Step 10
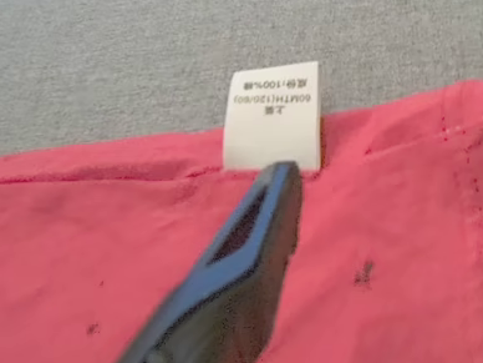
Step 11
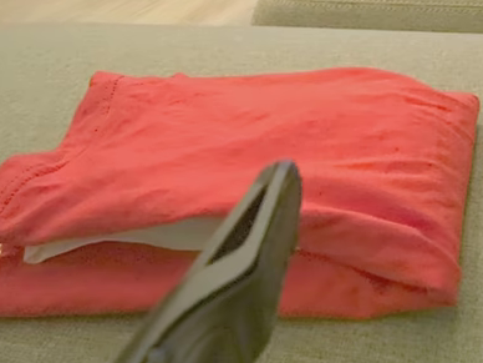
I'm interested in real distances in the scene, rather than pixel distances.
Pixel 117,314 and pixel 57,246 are 3.8 centimeters apart.
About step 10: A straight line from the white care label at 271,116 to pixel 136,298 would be 5.8 centimeters long.
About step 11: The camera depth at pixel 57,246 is 28.3 centimeters.
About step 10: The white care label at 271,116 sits 17.4 centimeters from the camera.
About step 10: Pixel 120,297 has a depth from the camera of 17.5 centimeters.
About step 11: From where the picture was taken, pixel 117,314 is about 27.6 centimeters away.
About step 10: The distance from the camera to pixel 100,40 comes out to 24.6 centimeters.
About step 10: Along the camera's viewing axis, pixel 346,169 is 16.2 centimeters out.
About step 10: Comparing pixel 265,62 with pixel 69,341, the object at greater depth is pixel 265,62.
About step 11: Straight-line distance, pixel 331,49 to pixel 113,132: 19.5 centimeters.
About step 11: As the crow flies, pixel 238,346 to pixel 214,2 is 172.9 centimeters.
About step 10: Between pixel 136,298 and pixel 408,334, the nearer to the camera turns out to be pixel 408,334.
